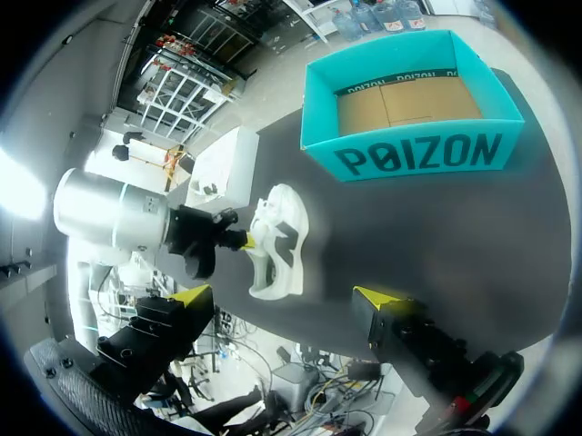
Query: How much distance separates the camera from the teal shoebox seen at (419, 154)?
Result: The teal shoebox seen at (419, 154) is at a depth of 25.1cm.
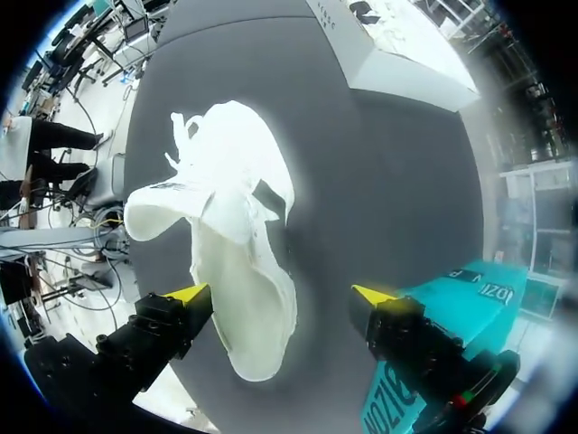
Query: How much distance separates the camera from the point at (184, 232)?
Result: The point at (184, 232) is at a depth of 23.3cm.
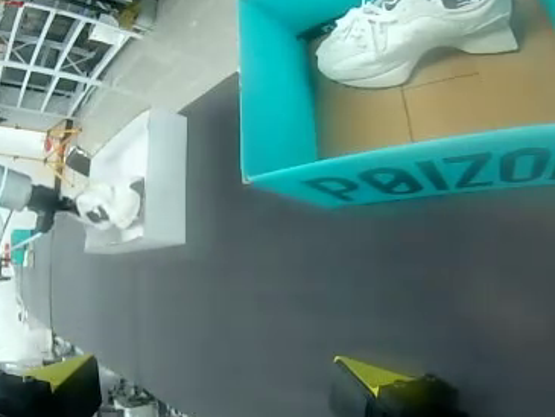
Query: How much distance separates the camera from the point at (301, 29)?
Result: The point at (301, 29) is at a depth of 45.8cm.
